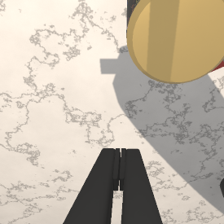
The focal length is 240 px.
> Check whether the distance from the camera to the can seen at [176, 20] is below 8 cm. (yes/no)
No.
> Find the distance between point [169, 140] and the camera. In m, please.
0.375 m.
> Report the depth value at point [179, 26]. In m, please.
0.151 m.
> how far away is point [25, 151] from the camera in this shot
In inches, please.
16.0 in.
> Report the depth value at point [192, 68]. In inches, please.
6.7 in.
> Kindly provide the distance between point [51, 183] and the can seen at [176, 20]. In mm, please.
398 mm.
